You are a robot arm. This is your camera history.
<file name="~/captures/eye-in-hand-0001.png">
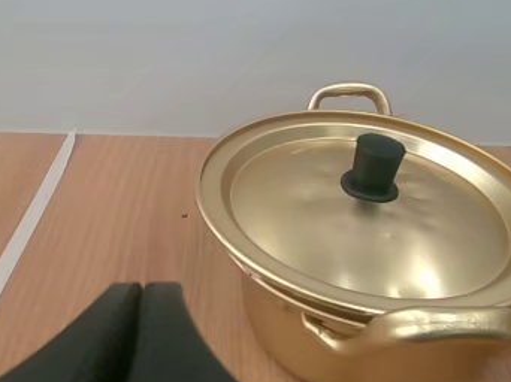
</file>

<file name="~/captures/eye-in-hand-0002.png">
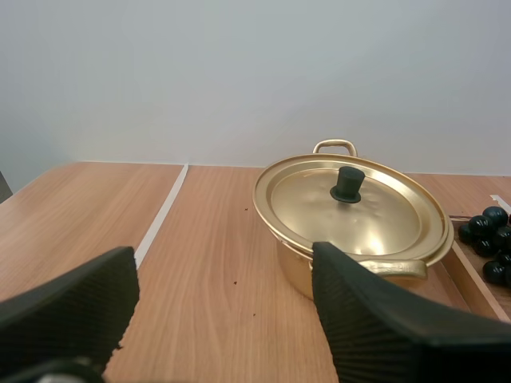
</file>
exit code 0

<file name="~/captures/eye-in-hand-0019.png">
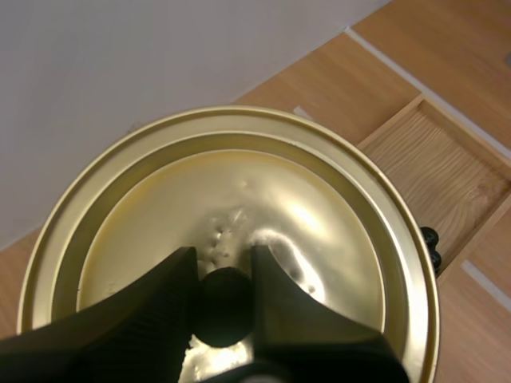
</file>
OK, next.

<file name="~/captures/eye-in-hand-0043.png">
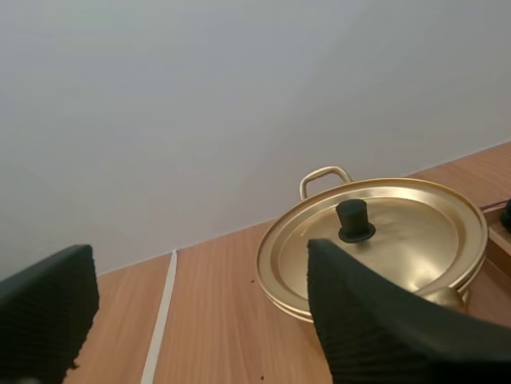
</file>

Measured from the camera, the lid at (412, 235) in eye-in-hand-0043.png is 27 centimetres away.
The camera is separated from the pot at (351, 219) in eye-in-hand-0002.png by 25 centimetres.
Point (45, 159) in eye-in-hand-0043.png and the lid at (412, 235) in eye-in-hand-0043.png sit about 42 centimetres from each other.
